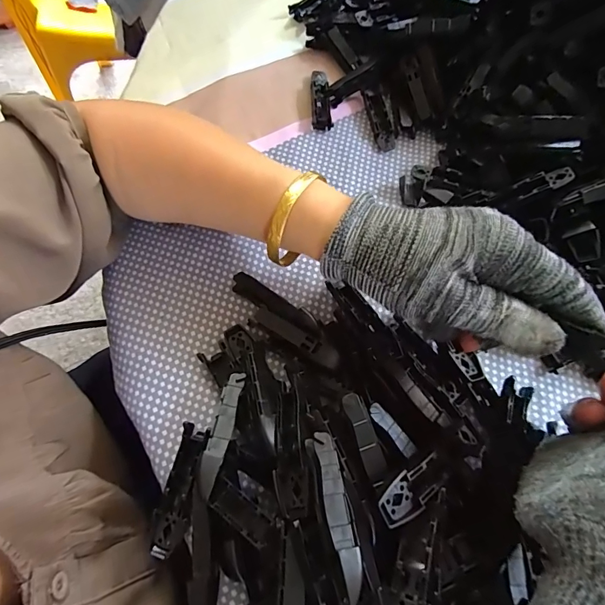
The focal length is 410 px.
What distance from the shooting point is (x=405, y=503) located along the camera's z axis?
20.2 centimetres

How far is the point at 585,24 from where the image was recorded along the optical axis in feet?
0.966

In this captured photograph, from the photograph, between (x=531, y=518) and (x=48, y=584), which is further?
(x=48, y=584)

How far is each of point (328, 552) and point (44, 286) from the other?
8.21 inches

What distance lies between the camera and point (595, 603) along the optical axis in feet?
0.529

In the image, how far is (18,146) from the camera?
227 mm

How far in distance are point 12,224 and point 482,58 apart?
367mm

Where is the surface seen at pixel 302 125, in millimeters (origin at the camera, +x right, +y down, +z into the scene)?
(0, -153, 350)

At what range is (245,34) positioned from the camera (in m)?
0.391

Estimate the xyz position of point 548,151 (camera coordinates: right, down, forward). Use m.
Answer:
(0.181, -0.112, 0.306)

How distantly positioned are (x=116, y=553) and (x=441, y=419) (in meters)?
0.217

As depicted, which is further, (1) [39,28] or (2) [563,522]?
(1) [39,28]

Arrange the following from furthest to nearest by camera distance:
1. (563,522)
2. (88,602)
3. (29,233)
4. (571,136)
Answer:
1. (571,136)
2. (88,602)
3. (29,233)
4. (563,522)

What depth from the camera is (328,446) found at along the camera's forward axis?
203 millimetres

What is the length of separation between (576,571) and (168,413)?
0.216 metres

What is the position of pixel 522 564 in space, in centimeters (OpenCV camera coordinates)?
(11.7, 13.9, 23.0)

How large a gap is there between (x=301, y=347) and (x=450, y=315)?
0.339ft

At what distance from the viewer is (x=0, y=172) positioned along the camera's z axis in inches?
8.35

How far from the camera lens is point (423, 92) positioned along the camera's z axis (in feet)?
1.153

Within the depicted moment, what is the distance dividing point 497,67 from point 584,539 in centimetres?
34.3

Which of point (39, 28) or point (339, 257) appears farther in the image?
point (39, 28)

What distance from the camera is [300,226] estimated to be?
22.1 centimetres

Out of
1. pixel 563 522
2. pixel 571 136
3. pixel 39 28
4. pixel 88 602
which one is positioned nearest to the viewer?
pixel 563 522
